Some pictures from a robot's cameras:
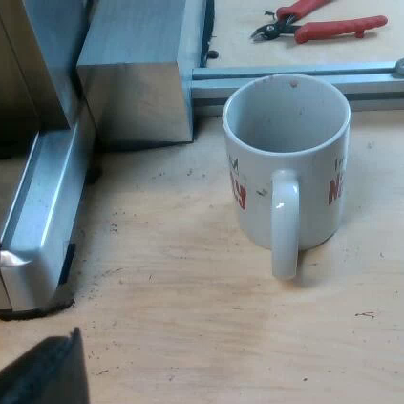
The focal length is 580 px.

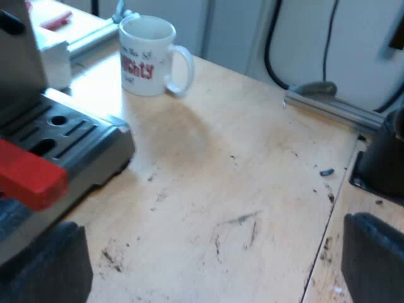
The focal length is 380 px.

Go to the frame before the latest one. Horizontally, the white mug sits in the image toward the right.
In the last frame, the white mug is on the left.
